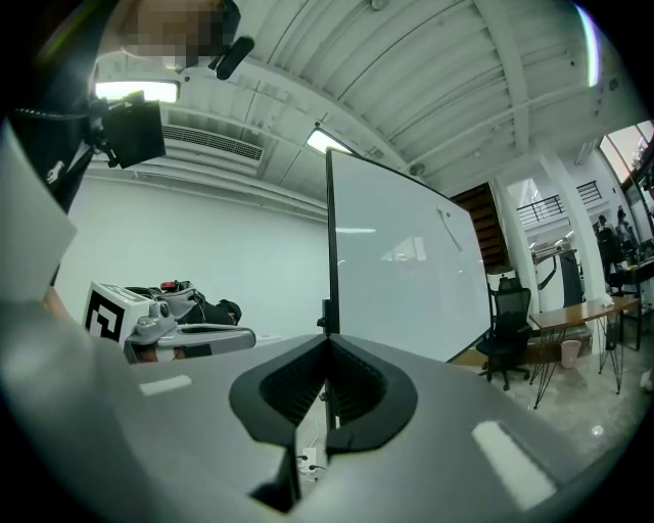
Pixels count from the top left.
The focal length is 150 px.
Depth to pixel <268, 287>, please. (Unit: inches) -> 87.9 in.
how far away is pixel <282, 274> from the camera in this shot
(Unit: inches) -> 94.1 in.
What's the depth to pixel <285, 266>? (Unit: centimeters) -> 244.1 cm.
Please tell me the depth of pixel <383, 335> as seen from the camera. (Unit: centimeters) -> 41.7 cm.
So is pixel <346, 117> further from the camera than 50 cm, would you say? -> Yep.
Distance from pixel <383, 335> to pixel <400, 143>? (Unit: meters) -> 2.060 m.
